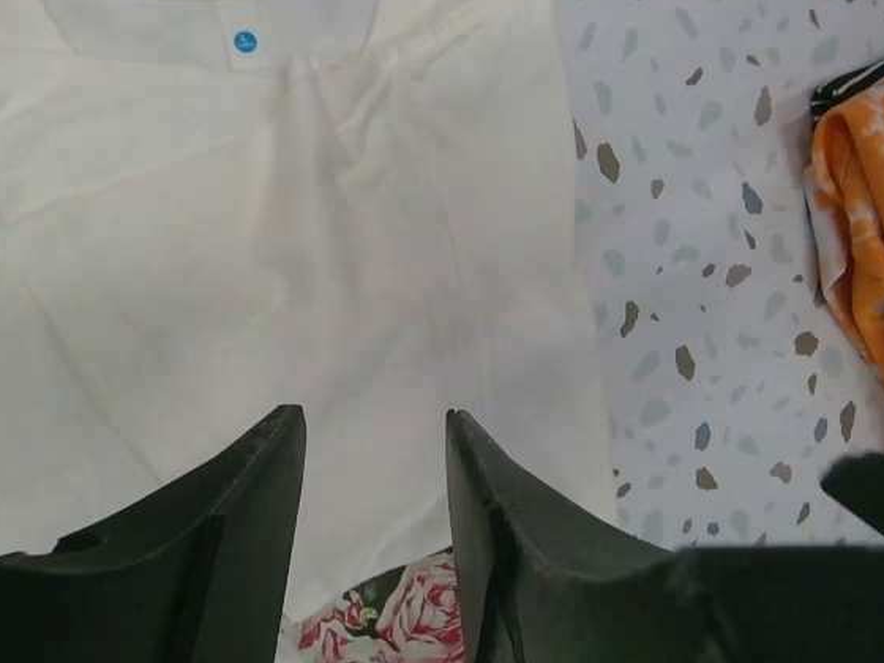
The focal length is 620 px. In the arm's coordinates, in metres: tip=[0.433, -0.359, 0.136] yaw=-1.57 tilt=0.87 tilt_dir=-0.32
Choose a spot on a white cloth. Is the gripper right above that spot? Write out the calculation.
White cloth: at (150, 250)
Going straight down, the gripper lands at: (289, 367)
Error right in the image ~ -0.054 m
Error up in the image ~ 0.047 m
Image right, in the arm's axes = (cos(yaw), sin(yaw)) = (cos(-1.57), sin(-1.57)) = (0.001, -1.000)
Image up, in the arm's axes = (-sin(yaw), cos(yaw)) = (1.000, 0.001)
Move = error right * image right + error up * image up = -0.054 * (0.001, -1.000) + 0.047 * (1.000, 0.001) = (0.047, 0.054) m
Goal = tip + move = (0.433, -0.359) + (0.047, 0.054) = (0.480, -0.305) m
Length of the move = sqrt(0.047**2 + 0.054**2) = 0.072 m
Lined up (within 0.02 m)? 0.072 >= 0.02, so no
